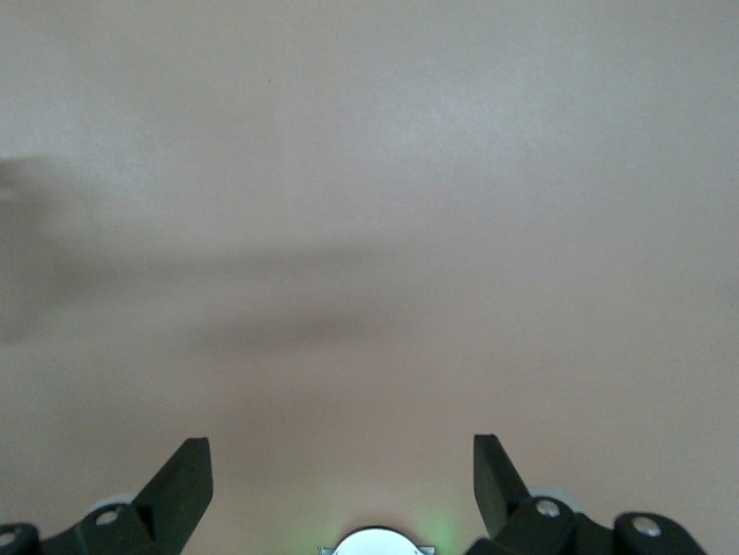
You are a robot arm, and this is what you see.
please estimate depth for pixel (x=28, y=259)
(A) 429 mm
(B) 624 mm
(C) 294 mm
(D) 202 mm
B
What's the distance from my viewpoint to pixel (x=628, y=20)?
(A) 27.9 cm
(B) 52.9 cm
B
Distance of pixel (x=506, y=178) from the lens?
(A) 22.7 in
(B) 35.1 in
A
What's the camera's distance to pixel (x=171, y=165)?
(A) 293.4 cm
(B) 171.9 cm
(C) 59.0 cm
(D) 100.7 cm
C
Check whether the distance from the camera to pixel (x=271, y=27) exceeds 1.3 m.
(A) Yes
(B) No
B
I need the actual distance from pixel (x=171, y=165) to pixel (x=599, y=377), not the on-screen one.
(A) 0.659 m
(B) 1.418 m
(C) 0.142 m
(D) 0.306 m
A
